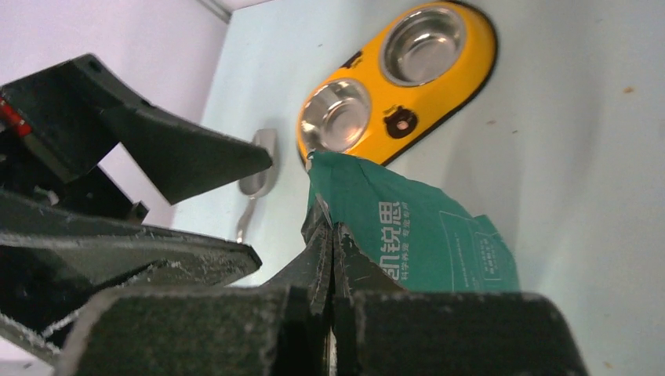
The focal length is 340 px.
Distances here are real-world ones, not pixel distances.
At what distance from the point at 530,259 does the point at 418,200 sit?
1.005ft

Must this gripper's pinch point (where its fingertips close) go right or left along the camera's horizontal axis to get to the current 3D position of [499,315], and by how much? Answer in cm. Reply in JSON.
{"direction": "right", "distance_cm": 1.7}

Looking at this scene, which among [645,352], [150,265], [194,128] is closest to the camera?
[150,265]

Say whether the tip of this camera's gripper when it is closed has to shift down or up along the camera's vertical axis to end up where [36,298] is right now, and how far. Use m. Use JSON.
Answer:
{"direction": "down", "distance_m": 0.024}

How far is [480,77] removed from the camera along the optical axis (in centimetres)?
48.4

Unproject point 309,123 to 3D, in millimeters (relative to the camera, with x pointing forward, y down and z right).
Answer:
(607, -119, -46)

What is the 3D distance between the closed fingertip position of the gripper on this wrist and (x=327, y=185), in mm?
20

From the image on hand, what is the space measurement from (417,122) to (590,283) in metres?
0.29

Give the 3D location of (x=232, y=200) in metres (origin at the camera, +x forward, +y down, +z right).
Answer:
(0.720, 0.024, -0.219)

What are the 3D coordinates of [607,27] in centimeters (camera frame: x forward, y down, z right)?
(42.4, -20.6, 34.6)

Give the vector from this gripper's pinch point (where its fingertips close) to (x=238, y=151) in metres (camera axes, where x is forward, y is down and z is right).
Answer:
(0.060, -0.041, -0.060)

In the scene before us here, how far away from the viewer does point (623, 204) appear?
377 millimetres

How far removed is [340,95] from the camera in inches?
23.18

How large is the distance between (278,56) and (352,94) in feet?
0.88

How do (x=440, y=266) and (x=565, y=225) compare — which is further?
(x=565, y=225)

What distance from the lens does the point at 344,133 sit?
591 millimetres

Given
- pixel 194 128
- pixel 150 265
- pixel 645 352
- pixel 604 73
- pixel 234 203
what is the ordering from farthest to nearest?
pixel 234 203 → pixel 604 73 → pixel 645 352 → pixel 194 128 → pixel 150 265

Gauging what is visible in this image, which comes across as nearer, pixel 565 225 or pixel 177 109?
pixel 565 225

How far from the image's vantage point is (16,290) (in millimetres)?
122

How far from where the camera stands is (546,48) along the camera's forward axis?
1.498 feet

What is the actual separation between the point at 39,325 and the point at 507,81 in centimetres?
53.7

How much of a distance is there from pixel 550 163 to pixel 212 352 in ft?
1.60

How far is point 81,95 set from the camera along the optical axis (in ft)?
0.61

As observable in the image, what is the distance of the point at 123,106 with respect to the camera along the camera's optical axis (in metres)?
0.19

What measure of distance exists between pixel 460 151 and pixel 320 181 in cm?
39.5

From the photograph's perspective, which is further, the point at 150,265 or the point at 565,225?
the point at 565,225

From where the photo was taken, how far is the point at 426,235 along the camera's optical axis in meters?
0.18
